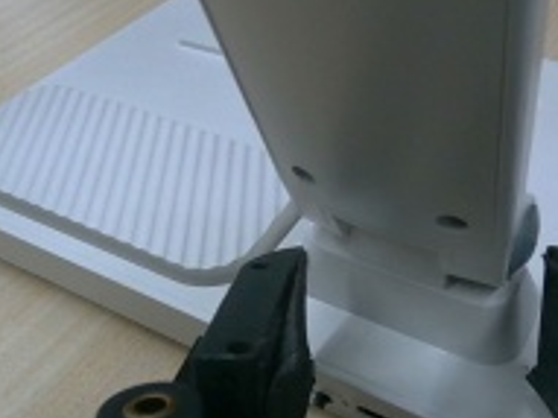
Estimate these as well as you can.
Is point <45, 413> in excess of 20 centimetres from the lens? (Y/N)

N

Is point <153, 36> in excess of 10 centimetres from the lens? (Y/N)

Y

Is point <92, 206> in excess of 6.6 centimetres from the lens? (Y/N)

Y

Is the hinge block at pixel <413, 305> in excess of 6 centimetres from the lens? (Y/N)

Y

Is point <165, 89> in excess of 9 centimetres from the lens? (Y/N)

Y

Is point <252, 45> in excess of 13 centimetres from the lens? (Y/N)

N

